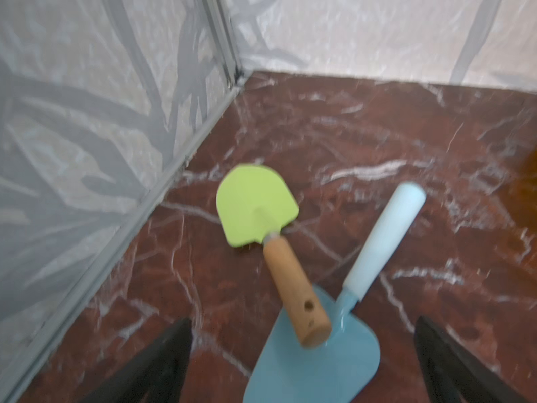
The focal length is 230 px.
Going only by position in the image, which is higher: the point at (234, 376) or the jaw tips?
The jaw tips.
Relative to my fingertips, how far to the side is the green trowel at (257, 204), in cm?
4.5 centimetres to the left.
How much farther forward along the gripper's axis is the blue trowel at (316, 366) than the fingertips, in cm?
Around 2.0 centimetres.
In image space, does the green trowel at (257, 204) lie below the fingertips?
No.
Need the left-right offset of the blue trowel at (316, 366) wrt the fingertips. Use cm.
0.9 centimetres to the right.
